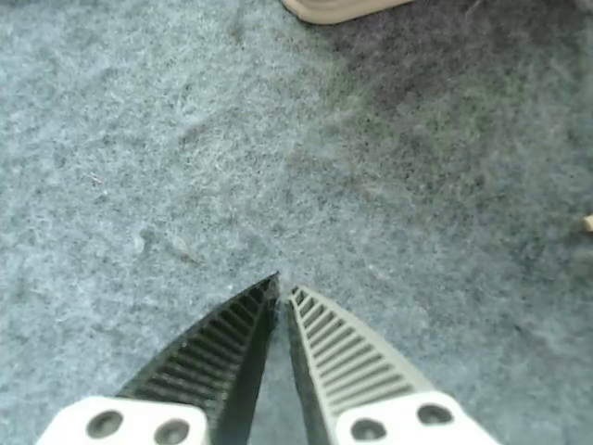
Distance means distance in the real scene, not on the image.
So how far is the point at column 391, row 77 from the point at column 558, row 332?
Around 3.7 inches, point to point.

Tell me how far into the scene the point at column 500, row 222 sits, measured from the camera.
5.1 inches.

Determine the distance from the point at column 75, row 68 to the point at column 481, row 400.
Roughly 7.0 inches in a straight line.

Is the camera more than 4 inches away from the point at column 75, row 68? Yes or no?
Yes.

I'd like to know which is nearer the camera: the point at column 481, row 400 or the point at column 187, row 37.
Looks like the point at column 481, row 400.

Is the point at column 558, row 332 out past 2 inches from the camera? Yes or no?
Yes.

